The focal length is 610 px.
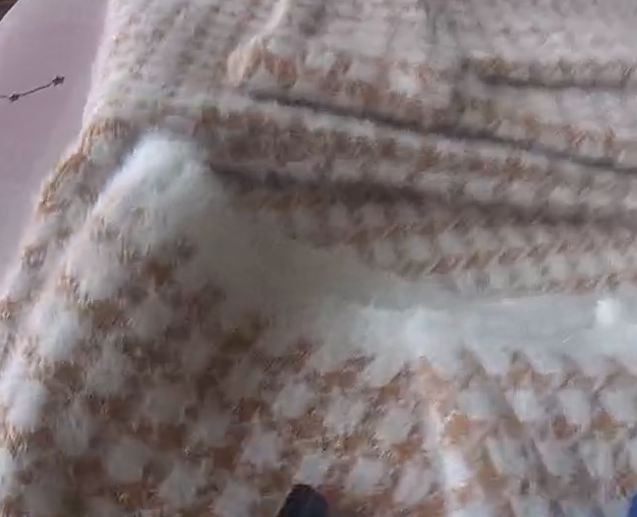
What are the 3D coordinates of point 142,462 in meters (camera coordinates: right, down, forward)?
(-0.039, 0.041, 0.119)

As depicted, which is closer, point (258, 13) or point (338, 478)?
point (338, 478)

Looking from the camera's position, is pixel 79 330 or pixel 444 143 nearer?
pixel 79 330

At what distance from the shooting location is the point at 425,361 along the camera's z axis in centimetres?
13.3

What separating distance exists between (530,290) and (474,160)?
43mm

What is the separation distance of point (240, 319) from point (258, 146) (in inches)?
2.00

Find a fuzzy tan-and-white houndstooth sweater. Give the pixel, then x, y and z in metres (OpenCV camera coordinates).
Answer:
[475,331], at (0.037, 0.017, 0.139)

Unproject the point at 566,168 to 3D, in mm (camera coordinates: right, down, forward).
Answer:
(78, -31, 181)

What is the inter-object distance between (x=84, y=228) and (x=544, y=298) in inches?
4.76

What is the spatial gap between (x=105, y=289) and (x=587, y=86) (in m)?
0.177

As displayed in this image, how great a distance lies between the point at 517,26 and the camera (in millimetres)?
227

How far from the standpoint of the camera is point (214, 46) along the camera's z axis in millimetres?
201

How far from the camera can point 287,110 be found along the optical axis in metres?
0.172

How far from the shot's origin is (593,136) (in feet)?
0.591

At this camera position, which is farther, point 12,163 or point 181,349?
point 12,163

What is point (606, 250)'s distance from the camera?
0.574 feet

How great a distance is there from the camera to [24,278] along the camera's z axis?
131 mm

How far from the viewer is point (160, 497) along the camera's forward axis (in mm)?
117
